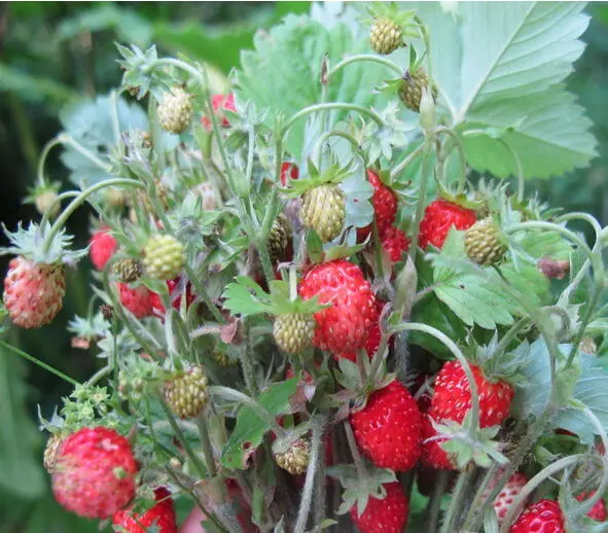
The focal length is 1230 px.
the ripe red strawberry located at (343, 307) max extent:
1.5 cm
